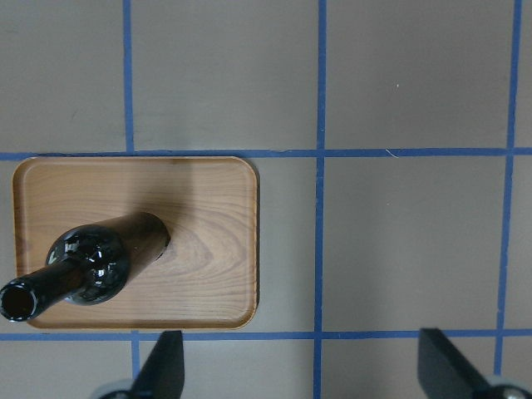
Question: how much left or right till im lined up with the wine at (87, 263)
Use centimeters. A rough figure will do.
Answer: 16 cm left

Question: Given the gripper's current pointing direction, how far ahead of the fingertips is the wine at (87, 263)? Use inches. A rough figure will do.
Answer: 6 in

